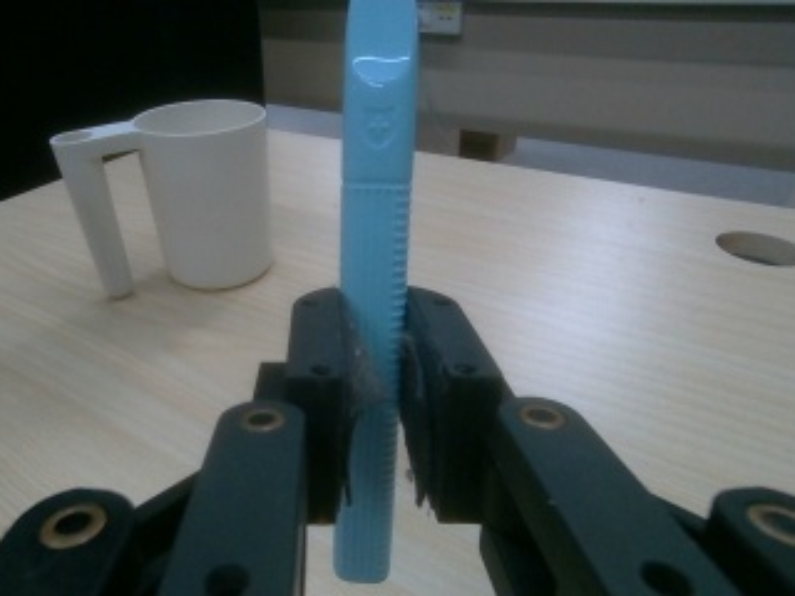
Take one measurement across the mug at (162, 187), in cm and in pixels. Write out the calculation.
Real span: about 10.2 cm
Edge pixels: (157, 108), (169, 276)
Span in pixels = sqrt((169 - 157)^2 + (276 - 108)^2) = 168 px
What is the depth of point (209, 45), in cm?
120.8
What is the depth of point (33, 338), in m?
0.297
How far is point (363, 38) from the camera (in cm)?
7.5
